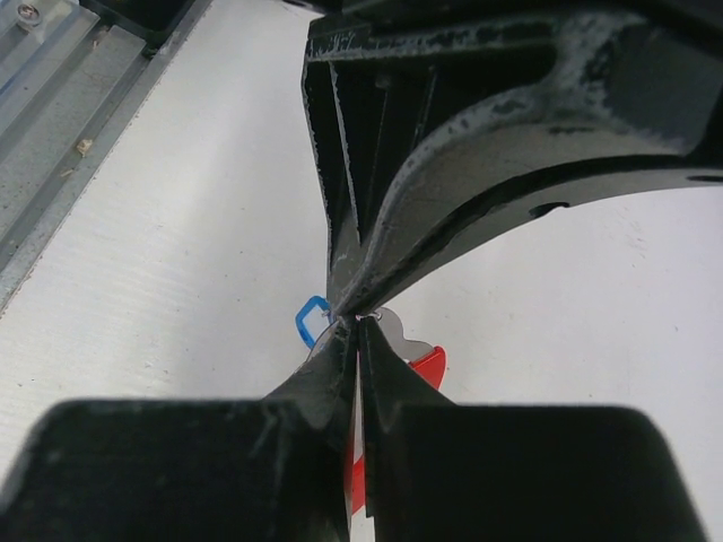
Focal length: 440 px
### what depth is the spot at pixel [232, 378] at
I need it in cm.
approx. 24.4 centimetres

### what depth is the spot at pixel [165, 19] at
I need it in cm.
approx. 29.6 centimetres

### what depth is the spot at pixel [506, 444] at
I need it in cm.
approx. 3.2 centimetres

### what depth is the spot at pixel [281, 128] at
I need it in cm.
approx. 31.5 centimetres

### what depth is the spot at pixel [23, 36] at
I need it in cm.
approx. 25.8 centimetres

